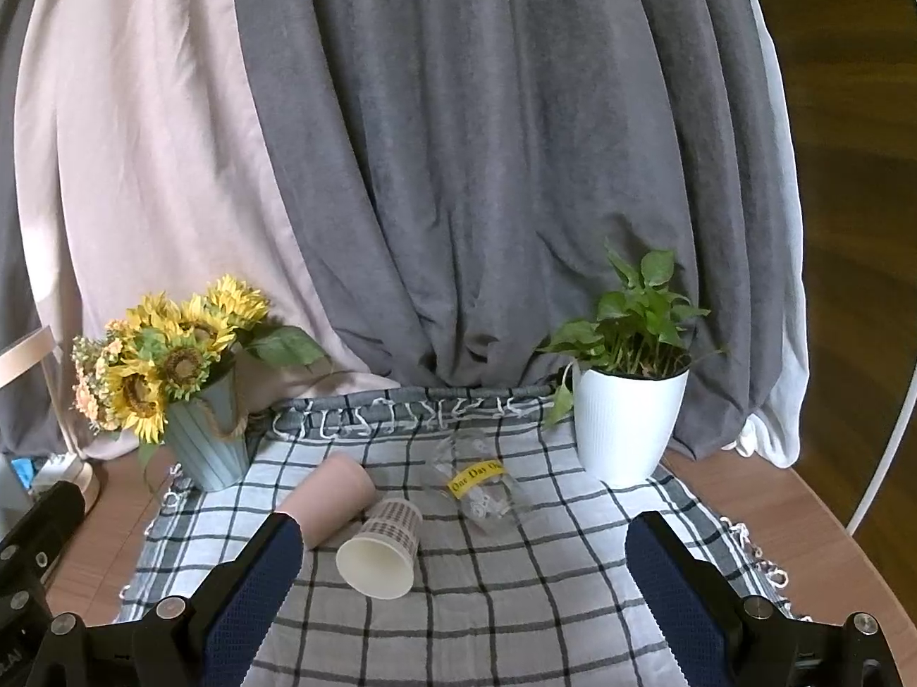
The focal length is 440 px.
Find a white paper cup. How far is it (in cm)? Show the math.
Location: (377, 560)
Edge pixels: (344, 542), (416, 552)
Size in the image = sqrt((416 - 344)^2 + (552 - 542)^2) = 73 px
Physical size ≈ 6.6 cm
Depth = focal length * physical size / size in the image = 440 * 6.6 / 73 = 39.8 cm
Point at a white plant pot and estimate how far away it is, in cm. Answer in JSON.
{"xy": [624, 417], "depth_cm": 45.5}
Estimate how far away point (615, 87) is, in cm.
39.2
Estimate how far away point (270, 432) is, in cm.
64.2
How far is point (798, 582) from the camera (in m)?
0.335
